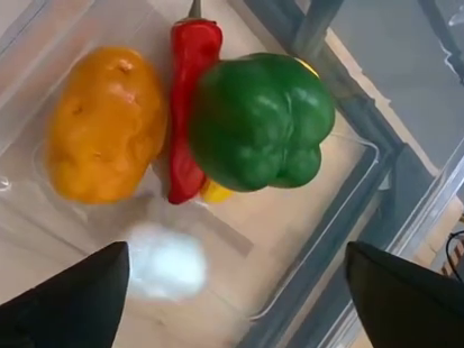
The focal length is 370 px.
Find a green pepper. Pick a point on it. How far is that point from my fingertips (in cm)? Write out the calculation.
Where the fingertips would meet: pixel (247, 262), depth ≈ 10.9 cm
Green pepper: pixel (262, 111), depth ≈ 17.6 cm
Ahead = object depth - fingertip depth = 17.6 - 10.9 = 6.7 cm
Right of the fingertips ≈ 1.3 cm
Down from the fingertips ≈ -6.1 cm
Total distance = √(ahead² + right² + down²) = √(6.7² + 1.3² + (-6.1)²) = 9.2 cm
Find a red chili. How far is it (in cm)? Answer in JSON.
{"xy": [197, 37], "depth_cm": 22.6}
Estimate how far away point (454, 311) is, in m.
0.066
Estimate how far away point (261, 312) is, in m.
0.338
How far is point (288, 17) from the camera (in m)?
0.273
